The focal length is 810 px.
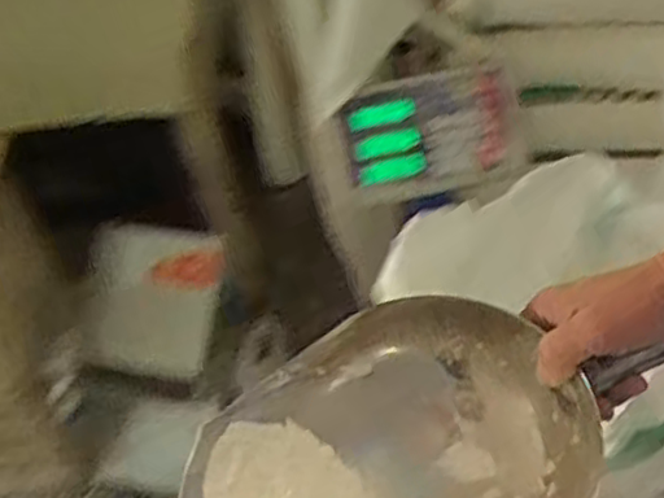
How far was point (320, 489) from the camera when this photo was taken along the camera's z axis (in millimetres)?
473

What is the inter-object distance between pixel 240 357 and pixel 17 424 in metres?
0.46

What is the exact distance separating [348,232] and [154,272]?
342 mm

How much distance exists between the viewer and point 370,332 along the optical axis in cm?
50.3

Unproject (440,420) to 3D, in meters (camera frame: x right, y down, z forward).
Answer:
(0.070, 0.111, 0.527)

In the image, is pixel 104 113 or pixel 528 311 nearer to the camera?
pixel 528 311

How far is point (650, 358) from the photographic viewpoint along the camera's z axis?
0.50 metres

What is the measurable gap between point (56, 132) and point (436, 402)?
32.87 inches

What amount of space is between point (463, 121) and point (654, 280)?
0.55m

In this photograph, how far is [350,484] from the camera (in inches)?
19.17

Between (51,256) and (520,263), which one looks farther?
(51,256)

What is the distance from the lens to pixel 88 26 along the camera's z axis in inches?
31.86

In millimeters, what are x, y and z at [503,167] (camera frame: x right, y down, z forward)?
(219, -103, 1031)

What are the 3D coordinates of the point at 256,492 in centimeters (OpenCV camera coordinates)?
(-4.2, 13.6, 45.8)

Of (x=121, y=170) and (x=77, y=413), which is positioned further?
(x=121, y=170)

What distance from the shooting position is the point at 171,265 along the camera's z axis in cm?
118.2

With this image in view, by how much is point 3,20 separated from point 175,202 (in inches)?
31.07

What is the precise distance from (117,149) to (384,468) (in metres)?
0.90

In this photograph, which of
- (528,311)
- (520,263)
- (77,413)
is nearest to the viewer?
(528,311)

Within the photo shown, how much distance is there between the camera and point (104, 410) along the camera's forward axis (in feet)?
3.95

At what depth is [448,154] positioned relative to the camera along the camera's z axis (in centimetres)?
99.7

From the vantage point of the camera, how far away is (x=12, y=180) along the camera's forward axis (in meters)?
1.23

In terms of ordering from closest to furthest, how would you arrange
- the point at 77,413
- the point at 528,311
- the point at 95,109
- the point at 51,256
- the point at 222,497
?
the point at 222,497 → the point at 528,311 → the point at 95,109 → the point at 77,413 → the point at 51,256
